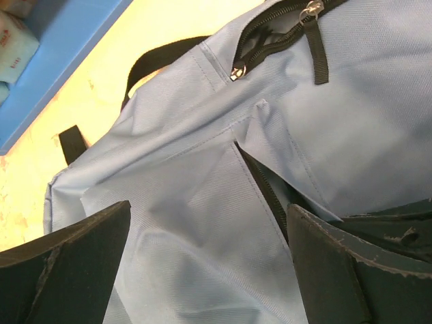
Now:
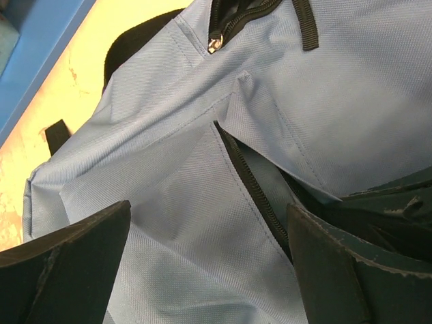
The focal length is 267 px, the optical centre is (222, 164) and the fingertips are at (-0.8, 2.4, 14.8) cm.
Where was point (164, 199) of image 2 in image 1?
[188, 209]
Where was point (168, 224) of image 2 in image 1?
[191, 232]
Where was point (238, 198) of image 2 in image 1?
[261, 213]
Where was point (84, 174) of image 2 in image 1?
[106, 181]
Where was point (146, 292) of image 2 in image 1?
[167, 295]
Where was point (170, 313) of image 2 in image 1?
[187, 315]
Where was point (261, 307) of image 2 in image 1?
[270, 311]
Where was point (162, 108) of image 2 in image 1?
[185, 125]
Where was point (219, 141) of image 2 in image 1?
[240, 160]
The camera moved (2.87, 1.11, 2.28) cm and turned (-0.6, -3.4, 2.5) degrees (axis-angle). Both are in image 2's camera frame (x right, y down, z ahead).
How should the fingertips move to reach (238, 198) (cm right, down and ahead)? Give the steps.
In image 1: (261, 213)
Lens distortion: small
Corrected for the turn = (261, 213) rotated by (0.6, 3.4, -2.5) degrees = (279, 209)
Parallax in x = 279 − 238 = 41 px
Pixels from centre = 279 − 222 = 57 px
Depth = (focal length × move right − pixels from centre × move ahead) ÷ parallax = (267 × 2.87 − 57 × 2.28) ÷ 41 = (766.29 − 129.96) ÷ 41 = 636.33 ÷ 41 = 15.5 cm
Right of the camera = (x − centre x) × depth ÷ focal length = (238 − 222) × 15.5 ÷ 267 = 0.9 cm
Down from the camera = (y − centre y) × depth ÷ focal length = (198 − 164) × 15.5 ÷ 267 = 2.0 cm
From the fingertips = (right, down, depth) − fingertips = (0.9, 2.0, 15.5) − (-0.8, 2.4, 14.8) = (1.7, -0.4, 0.7) cm
Between the fingers? maybe
